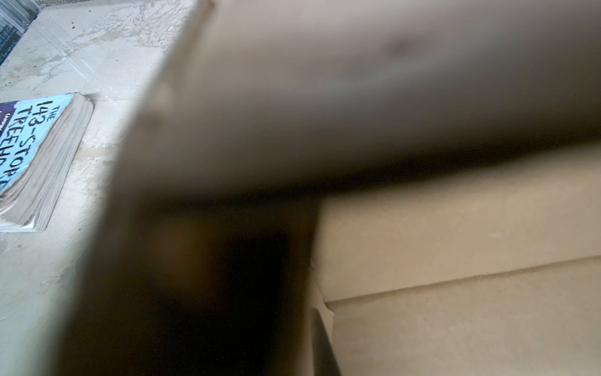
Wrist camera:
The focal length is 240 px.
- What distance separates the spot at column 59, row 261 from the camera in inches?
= 7.6
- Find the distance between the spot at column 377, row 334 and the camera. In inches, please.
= 5.8
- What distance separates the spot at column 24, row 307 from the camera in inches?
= 7.2
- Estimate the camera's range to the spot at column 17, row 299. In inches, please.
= 7.3
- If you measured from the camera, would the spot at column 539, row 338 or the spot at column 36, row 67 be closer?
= spot at column 539, row 338
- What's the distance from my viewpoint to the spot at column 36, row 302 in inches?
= 7.2
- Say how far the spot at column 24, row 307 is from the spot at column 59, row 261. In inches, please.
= 1.3
